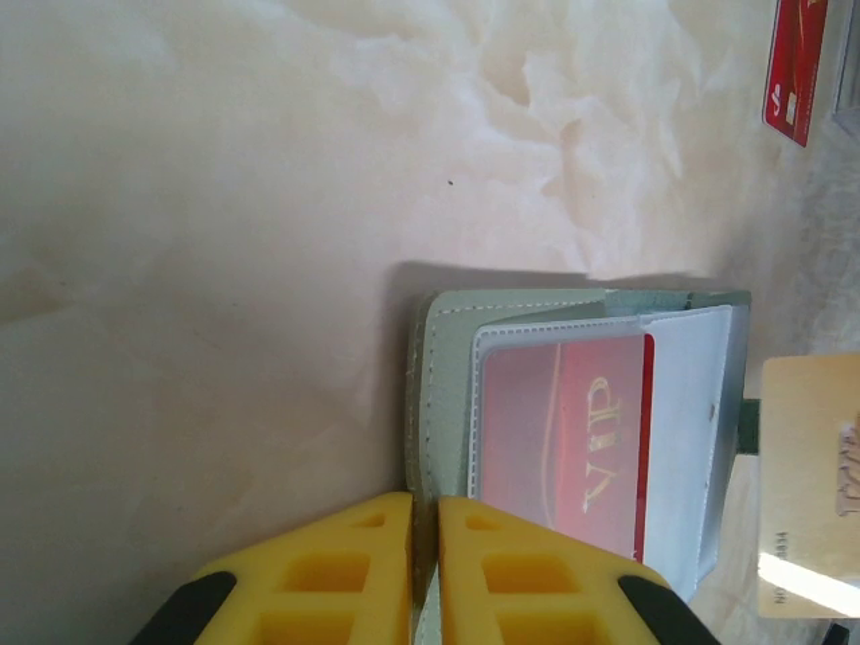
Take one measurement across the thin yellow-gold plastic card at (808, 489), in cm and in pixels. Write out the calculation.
Actual size: about 8.4 cm
Endpoints: (808, 356), (808, 618)
Size in pixels = 618 - 356 = 262 px
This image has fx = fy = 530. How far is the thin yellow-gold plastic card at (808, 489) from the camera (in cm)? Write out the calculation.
Depth = focal length * actual size / size in pixels = 530 * 8.4 / 262 = 17.0 cm
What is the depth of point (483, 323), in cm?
9.4
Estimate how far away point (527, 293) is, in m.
0.10
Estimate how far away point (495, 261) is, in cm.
10.3
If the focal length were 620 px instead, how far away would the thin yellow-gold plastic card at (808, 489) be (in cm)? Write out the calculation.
Depth = focal length * actual size / size in pixels = 620 * 8.4 / 262 = 19.9 cm
